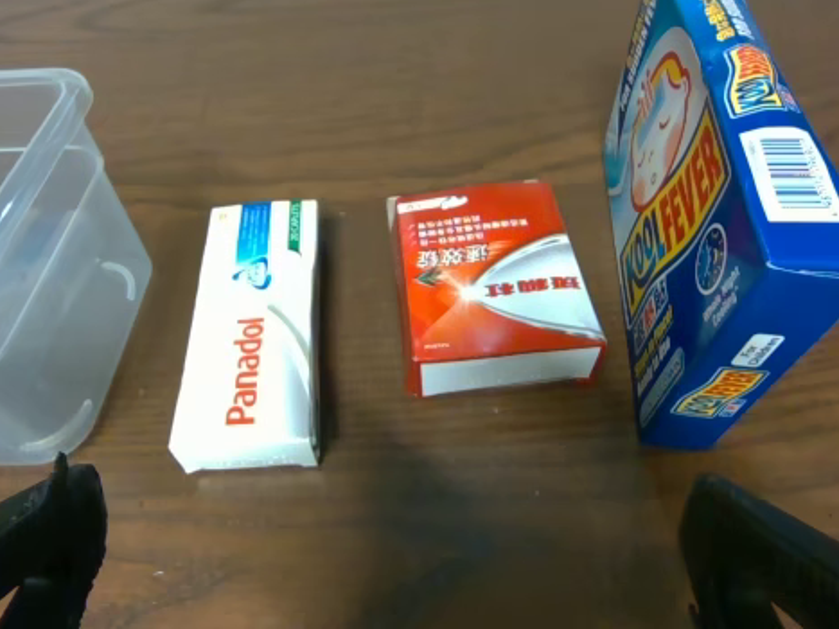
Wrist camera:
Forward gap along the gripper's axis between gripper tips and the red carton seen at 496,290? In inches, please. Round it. 5 in more.
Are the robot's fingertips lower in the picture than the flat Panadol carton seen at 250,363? Yes.
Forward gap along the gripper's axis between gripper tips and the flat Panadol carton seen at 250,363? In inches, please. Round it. 5 in more.
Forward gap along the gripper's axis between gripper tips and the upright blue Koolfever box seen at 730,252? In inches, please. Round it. 3 in more.
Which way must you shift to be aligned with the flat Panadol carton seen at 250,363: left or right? Left, judging by the image.
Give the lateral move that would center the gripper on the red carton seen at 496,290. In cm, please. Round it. Maybe 4 cm to the right.
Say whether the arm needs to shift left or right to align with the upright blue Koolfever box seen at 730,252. Right, judging by the image.
